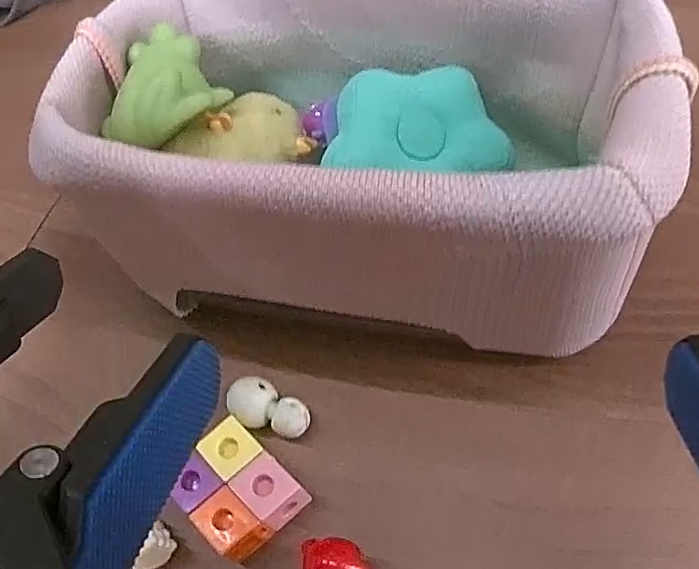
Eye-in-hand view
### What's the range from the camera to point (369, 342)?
9.7 inches

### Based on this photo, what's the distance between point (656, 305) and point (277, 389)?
6.4 inches

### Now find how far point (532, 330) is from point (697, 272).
3.9 inches

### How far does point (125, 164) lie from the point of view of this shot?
6.6 inches

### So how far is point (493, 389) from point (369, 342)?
2.2 inches

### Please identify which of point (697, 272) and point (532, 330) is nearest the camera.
point (532, 330)

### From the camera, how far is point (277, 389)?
9.4 inches

